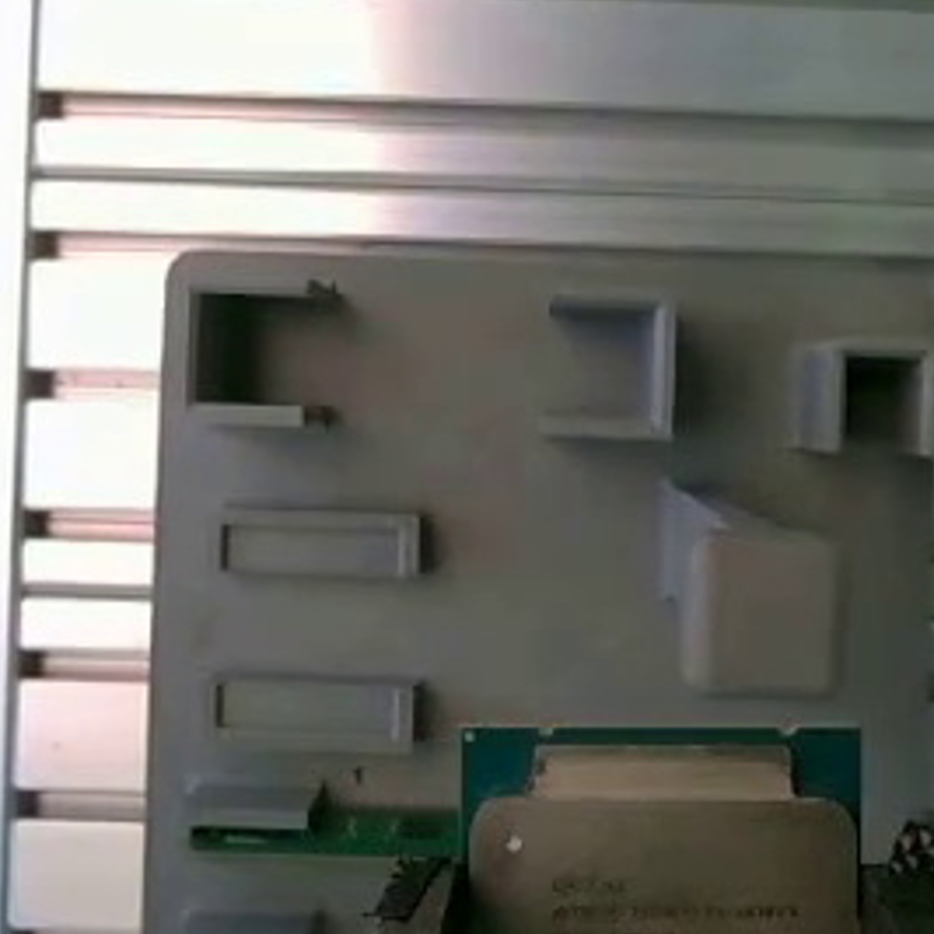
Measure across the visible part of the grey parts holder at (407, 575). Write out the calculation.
Real size ≈ 21.7 cm
Edges: (157, 622), (930, 636)
Apparent size = sqrt((930 - 157)^2 + (636 - 622)^2) = 773 px
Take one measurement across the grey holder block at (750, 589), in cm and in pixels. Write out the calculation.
Real size ≈ 3.2 cm
Edges: (750, 515), (750, 694)
Apparent size = 694 - 515 = 179 px
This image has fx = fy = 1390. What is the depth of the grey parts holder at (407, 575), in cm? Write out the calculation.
Distance = focal length * real size / apparent size = 1390 * 21.7 / 773 = 39.0 cm
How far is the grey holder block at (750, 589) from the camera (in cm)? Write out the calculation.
Distance = focal length * real size / apparent size = 1390 * 3.2 / 179 = 24.8 cm
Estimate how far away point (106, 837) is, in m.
0.391
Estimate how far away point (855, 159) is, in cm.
39.8
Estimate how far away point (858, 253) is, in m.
0.398
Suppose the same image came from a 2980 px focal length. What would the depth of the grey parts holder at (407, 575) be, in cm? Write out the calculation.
Distance = focal length * real size / apparent size = 2980 * 21.7 / 773 = 83.7 cm
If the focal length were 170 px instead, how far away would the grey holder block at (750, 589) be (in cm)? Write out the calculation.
Distance = focal length * real size / apparent size = 170 * 3.2 / 179 = 3.0 cm
